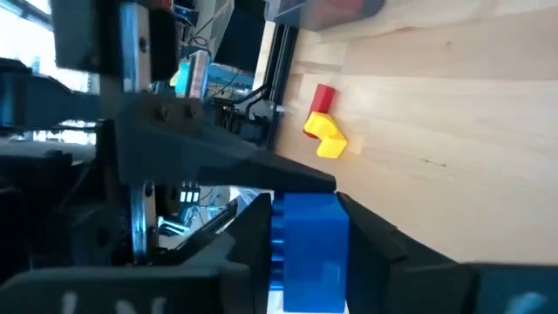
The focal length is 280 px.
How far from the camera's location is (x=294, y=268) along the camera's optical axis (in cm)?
8.3

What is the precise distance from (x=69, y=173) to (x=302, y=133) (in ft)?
1.20

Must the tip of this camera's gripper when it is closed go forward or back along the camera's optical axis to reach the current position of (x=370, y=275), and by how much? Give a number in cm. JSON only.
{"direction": "back", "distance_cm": 4.0}

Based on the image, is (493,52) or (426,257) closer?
(426,257)

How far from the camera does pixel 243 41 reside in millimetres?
2270

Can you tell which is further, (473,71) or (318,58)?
(318,58)

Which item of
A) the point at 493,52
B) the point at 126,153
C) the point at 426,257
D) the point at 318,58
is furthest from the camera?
the point at 318,58

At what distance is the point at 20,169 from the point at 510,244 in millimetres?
273

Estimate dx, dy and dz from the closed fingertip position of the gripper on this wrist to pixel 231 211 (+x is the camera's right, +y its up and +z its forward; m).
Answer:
(-0.102, -0.092, 0.442)

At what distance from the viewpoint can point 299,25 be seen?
444 mm

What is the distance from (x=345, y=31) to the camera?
382 mm

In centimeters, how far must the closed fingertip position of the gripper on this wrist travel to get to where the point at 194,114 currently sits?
6.0

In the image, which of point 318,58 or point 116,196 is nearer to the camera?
point 116,196

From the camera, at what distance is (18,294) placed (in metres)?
0.04

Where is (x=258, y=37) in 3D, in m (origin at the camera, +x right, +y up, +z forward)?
(-0.157, 0.948, 2.266)

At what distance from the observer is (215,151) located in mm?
106

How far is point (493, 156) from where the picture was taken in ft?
0.66

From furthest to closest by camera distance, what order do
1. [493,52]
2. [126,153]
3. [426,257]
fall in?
[493,52], [126,153], [426,257]

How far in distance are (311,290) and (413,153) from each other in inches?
8.67

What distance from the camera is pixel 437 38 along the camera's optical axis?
0.26 metres

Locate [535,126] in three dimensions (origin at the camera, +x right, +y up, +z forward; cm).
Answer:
(17.0, 1.9, 18.2)

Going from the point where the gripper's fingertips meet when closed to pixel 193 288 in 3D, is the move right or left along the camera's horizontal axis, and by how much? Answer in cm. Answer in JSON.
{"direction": "left", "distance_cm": 2.1}

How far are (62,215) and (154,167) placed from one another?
41mm

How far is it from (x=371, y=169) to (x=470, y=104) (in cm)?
11.6

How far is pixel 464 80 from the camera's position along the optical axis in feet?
0.75

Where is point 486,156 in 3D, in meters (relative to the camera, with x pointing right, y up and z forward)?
(0.155, -0.001, 0.207)

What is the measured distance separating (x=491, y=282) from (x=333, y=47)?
41.3cm
